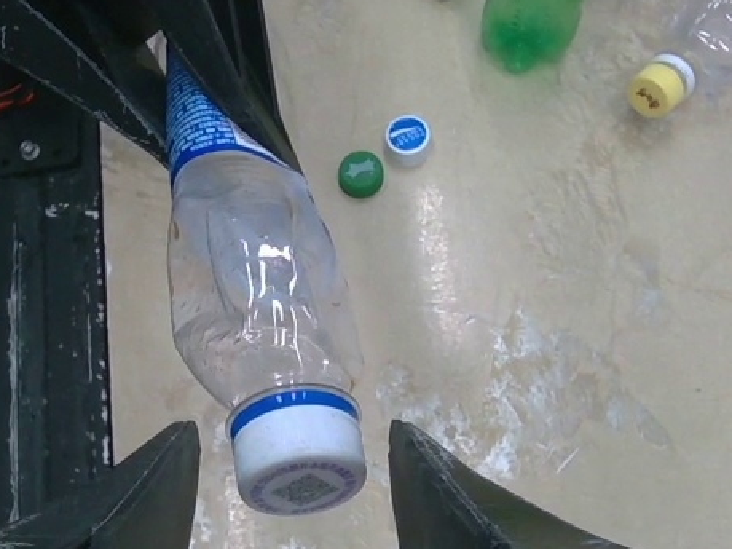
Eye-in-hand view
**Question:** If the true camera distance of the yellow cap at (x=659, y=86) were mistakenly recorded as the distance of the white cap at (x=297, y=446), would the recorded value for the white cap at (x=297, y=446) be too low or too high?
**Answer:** too high

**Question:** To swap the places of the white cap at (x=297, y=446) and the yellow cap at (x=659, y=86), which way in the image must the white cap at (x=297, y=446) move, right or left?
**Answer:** right

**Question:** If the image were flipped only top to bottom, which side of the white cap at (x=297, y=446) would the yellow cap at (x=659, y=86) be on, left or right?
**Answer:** right

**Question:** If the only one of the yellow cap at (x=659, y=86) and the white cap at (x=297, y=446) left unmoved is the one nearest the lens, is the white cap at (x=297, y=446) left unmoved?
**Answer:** yes

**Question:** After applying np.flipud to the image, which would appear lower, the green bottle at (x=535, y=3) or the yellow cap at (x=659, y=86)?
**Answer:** the green bottle

